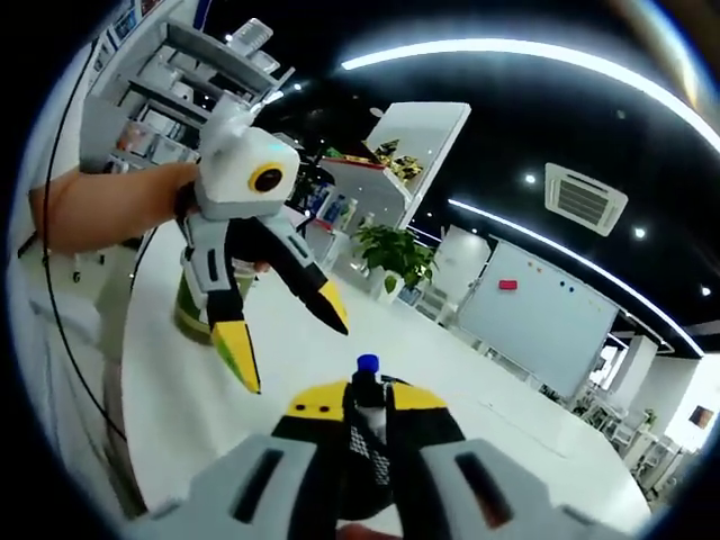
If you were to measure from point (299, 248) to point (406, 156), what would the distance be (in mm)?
1122

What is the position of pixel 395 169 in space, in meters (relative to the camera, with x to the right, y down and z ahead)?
(0.115, -0.516, 1.135)

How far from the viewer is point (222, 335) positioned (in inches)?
4.65

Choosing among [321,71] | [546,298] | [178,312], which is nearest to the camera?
[178,312]

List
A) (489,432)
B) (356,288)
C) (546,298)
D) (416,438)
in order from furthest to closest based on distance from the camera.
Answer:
(546,298) > (356,288) > (489,432) > (416,438)

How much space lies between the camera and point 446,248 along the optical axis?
17.144ft

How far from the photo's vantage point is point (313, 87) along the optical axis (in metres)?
3.240

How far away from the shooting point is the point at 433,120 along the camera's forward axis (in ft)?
4.306

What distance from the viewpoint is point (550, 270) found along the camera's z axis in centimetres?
107.5

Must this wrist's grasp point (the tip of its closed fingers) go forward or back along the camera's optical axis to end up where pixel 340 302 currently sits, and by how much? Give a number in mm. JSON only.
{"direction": "forward", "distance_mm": 83}

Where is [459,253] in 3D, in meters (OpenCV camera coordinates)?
(1.927, -0.366, 5.037)

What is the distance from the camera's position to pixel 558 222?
293.7cm

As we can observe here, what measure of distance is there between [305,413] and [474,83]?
295.9cm

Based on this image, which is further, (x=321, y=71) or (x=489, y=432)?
(x=321, y=71)

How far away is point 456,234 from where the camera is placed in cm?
516.9

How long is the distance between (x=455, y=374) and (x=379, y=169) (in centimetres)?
92.8

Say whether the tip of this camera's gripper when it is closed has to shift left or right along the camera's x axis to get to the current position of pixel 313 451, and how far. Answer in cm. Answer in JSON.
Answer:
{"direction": "left", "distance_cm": 2.7}

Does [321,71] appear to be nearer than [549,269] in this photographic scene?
No

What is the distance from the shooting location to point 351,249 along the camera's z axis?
111.0 centimetres

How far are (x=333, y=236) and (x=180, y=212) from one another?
0.876 meters

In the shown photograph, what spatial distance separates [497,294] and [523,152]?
2.300 meters

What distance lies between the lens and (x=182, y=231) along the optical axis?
421 millimetres

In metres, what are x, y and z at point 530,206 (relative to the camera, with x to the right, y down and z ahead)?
(2.562, -1.037, 3.149)

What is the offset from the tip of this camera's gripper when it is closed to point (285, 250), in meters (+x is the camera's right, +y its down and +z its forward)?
(-0.088, -0.073, 0.070)

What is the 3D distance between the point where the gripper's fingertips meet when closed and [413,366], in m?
0.395

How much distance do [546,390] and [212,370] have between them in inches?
131.21

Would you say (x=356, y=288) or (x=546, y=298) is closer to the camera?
(x=356, y=288)
